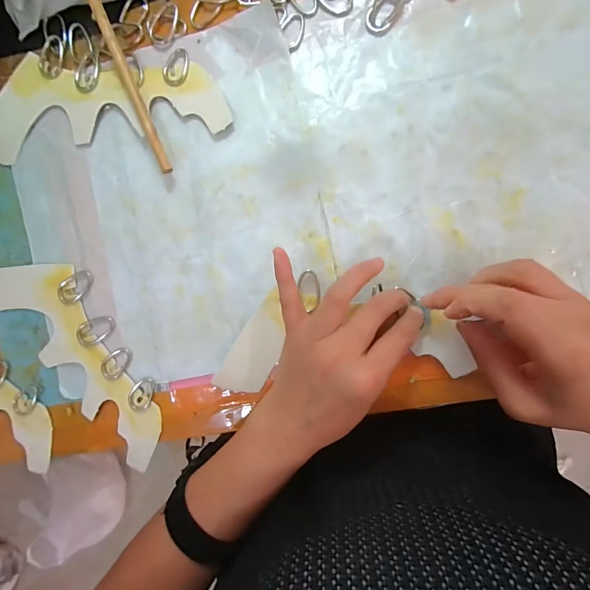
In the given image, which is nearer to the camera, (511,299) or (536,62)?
(511,299)

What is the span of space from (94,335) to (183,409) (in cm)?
10.1

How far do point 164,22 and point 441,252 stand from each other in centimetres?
28.8

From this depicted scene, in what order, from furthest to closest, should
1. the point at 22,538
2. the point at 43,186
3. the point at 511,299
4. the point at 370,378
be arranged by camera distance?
the point at 22,538 > the point at 43,186 > the point at 370,378 > the point at 511,299

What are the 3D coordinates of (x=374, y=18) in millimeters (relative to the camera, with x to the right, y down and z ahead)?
(60, -208, 268)

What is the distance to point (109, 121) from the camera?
0.980 feet

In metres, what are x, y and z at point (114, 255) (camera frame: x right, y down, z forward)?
(-0.154, -0.034, 0.312)

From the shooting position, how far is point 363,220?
0.280 metres

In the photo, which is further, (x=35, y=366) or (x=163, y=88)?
(x=35, y=366)

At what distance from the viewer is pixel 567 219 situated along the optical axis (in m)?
0.260

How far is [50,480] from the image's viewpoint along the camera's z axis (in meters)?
0.970

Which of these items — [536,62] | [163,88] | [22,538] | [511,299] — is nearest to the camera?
[511,299]

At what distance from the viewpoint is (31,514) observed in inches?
40.16

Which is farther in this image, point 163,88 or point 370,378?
point 163,88

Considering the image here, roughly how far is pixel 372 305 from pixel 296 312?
0.050m

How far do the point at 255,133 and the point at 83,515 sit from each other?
1.176 m

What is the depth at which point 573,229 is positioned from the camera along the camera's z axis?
0.259 m

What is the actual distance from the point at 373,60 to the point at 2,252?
35.3 centimetres

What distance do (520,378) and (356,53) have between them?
0.256 metres

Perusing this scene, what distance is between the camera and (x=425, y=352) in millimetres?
275

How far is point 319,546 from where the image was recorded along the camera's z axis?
0.226 metres

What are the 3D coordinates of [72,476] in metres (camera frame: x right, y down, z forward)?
(-0.607, 0.494, 1.005)

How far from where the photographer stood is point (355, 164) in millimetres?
277
